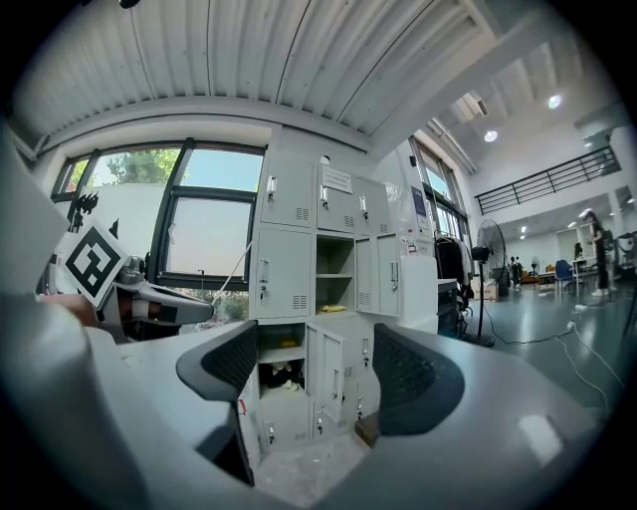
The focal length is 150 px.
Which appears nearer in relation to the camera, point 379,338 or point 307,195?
point 379,338

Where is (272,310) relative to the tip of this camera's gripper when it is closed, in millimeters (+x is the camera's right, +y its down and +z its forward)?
(-197, 218, 538)

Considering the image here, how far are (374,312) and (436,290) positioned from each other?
2.597 ft

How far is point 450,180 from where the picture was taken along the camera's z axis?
3.654 meters

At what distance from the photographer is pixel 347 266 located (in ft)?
3.134

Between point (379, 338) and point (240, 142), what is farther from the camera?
point (240, 142)

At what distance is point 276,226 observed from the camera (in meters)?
0.709

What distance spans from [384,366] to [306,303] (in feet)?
2.215

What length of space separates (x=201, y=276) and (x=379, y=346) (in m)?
1.491

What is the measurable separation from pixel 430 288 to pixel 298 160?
4.404 feet

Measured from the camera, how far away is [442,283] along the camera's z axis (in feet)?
4.259

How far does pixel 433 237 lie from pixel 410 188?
864 mm

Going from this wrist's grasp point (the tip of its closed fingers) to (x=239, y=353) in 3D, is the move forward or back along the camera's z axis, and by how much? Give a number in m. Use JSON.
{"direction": "back", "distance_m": 0.042}

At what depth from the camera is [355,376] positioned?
74.2 centimetres

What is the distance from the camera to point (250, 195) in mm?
1359

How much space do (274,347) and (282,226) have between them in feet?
2.290

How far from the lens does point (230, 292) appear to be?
1.152 m

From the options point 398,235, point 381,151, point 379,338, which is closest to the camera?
point 379,338

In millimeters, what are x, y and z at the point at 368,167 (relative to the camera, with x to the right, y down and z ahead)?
(640, -1028, 1672)

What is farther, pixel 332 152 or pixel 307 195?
pixel 332 152

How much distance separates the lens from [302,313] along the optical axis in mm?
694

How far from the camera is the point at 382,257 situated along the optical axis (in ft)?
2.452

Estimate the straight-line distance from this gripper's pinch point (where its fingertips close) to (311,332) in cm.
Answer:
65.2

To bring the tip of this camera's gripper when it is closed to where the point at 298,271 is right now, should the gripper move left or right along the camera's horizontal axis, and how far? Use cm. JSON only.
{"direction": "left", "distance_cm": 8.5}

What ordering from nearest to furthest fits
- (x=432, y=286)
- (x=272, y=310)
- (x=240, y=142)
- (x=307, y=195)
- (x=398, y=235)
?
(x=272, y=310) → (x=398, y=235) → (x=307, y=195) → (x=432, y=286) → (x=240, y=142)

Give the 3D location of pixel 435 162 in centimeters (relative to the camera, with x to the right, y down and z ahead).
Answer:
(356.9, -265.3, 345.3)

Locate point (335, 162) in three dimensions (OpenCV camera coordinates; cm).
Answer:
(20.4, -95.3, 148.7)
